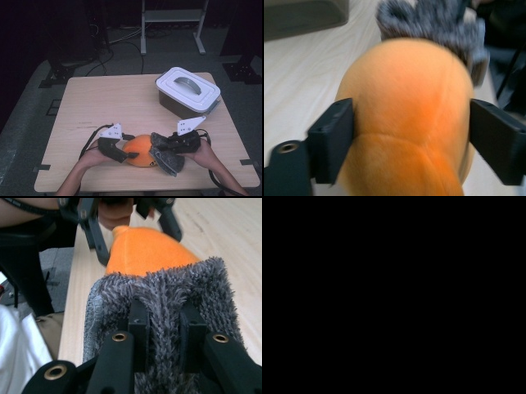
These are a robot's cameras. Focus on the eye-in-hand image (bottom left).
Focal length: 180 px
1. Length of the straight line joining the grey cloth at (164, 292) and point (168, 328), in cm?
About 2 cm.
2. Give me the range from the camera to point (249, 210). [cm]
About 38 cm.
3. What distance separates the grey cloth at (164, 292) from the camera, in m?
About 0.08 m.
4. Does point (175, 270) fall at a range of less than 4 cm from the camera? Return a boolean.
False
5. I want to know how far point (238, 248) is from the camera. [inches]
About 12 in.
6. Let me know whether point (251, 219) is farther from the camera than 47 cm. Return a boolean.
False
